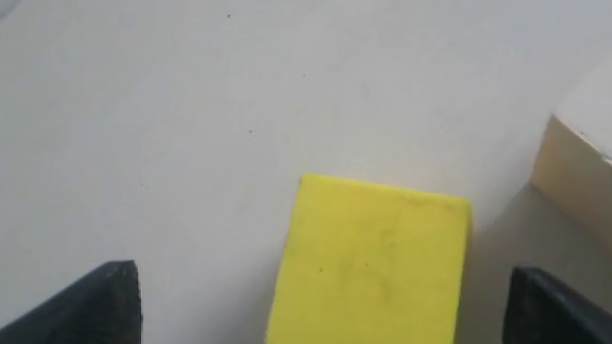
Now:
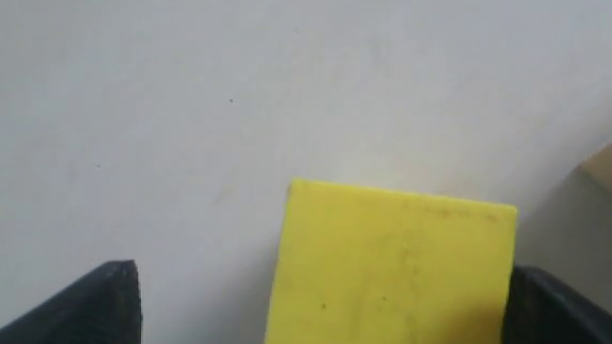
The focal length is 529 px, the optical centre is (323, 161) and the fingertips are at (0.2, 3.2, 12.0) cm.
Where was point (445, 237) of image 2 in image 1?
[415, 221]
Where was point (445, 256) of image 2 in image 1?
[415, 235]
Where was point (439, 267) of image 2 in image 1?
[410, 243]
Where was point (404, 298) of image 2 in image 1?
[382, 265]
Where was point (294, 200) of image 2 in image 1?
[303, 189]
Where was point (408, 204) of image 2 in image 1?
[389, 195]
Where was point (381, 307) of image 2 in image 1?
[364, 271]
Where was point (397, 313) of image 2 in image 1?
[376, 276]
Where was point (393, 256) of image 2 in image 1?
[375, 233]
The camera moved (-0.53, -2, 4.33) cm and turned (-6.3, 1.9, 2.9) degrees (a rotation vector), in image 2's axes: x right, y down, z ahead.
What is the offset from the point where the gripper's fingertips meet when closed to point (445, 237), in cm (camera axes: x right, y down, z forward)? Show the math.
Match in image 1: (415, 221)
Lens distortion: small
With the camera's turn undone = (415, 221) rotated by (6.3, -1.9, -2.9) degrees = (398, 158)
Parallax in y = 158 - 237 = -79 px
Pixels from centre = 158 - 161 = -3 px
Depth = (focal length * move down - pixels from centre * move ahead) / parallax = (529 * (-2) - (-3) * 4.33) / (-79) = (-1058 - (-12.99)) / (-79) = -1045.01 / (-79) = 13.2 cm
Right of the camera = (x - centre x) * depth / focal length = (445 - 323) * 13.2 / 529 = 3.0 cm
Down from the camera = (y - centre y) * depth / focal length = (237 - 161) * 13.2 / 529 = 1.9 cm
Offset = (right, down, depth) - fingertips = (3.0, 1.9, 13.2) - (0.2, 3.2, 12.0) = (2.8, -1.3, 1.2) cm
Would closing now pinch that exact spot? no
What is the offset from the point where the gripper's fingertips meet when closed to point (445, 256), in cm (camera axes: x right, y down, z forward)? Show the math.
Match in image 1: (415, 235)
Lens distortion: small
With the camera's turn undone = (415, 235) rotated by (6.3, -1.9, -2.9) degrees = (398, 172)
Parallax in y = 172 - 256 = -84 px
Pixels from centre = 172 - 161 = 11 px
Depth = (focal length * move down - pixels from centre * move ahead) / parallax = (529 * (-2) - 11 * 4.33) / (-84) = (-1058 - 47.63) / (-84) = -1105.63 / (-84) = 13.2 cm
Right of the camera = (x - centre x) * depth / focal length = (445 - 323) * 13.2 / 529 = 3.0 cm
Down from the camera = (y - centre y) * depth / focal length = (256 - 161) * 13.2 / 529 = 2.4 cm
Offset = (right, down, depth) - fingertips = (3.0, 2.4, 13.2) - (0.2, 3.2, 12.0) = (2.8, -0.8, 1.2) cm
Would closing now pinch that exact spot? maybe
